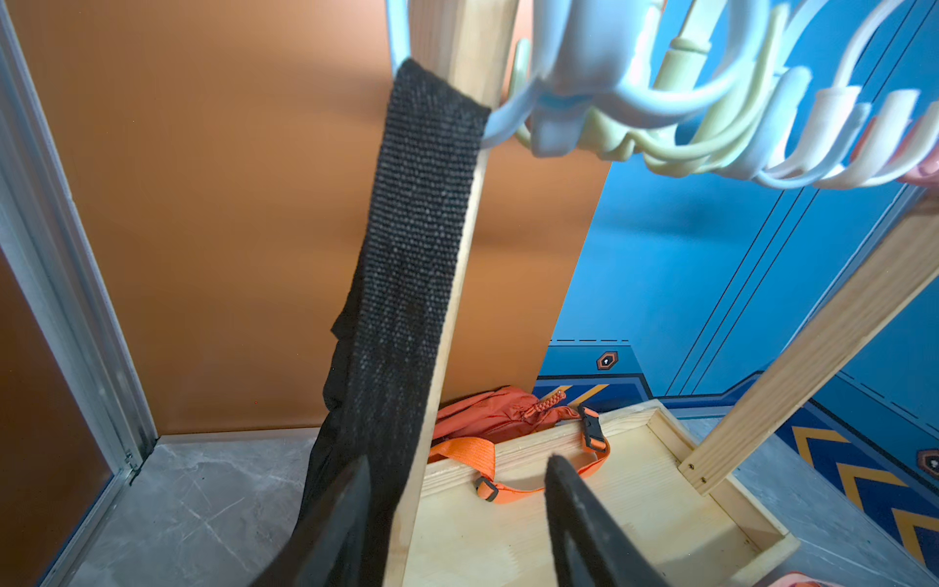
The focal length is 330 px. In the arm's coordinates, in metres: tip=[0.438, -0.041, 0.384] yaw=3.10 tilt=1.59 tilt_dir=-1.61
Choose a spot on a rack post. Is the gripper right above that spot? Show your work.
Rack post: at (468, 40)
Spot straight below the gripper: below the image
Offset right in the image ≈ -0.015 m
Offset up in the image ≈ 0.034 m
Image right, in the arm's axes = (cos(yaw), sin(yaw)) = (cos(3.10), sin(3.10)) = (-0.999, 0.042)
Image up, in the arm's axes = (-sin(yaw), cos(yaw)) = (-0.042, -0.999)
Move = offset right × image right + offset up × image up = -0.015 × (-0.999, 0.042) + 0.034 × (-0.042, -0.999) = (0.014, -0.035) m
Target = tip + move = (0.438, -0.041) + (0.014, -0.035) = (0.452, -0.076) m
Length of the move = √(0.014² + (-0.035)²) = 0.038 m
Lined up (within 0.02 m)? 0.038 ≥ 0.02, so no
